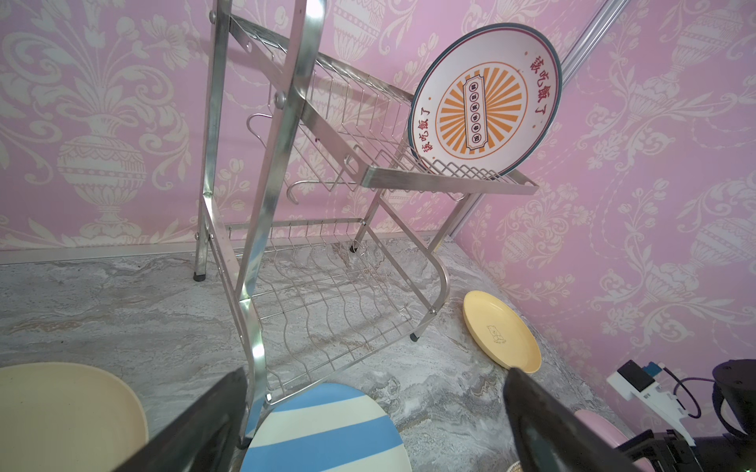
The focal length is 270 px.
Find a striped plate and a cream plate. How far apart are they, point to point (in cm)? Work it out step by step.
Striped plate: at (329, 430), depth ≈ 33.4 cm
Cream plate: at (489, 91), depth ≈ 36.3 cm
Gap across the image ≈ 46.7 cm
Depth gap = 36.3 − 33.4 = 2.9 cm
Total distance = √(gap across the image² + depth gap²) = √(46.7² + 2.9²) = 46.8 cm
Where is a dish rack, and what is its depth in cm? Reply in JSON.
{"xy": [358, 300], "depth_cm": 52.2}
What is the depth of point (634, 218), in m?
0.627
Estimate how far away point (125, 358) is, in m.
0.301
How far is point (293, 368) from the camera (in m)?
0.374
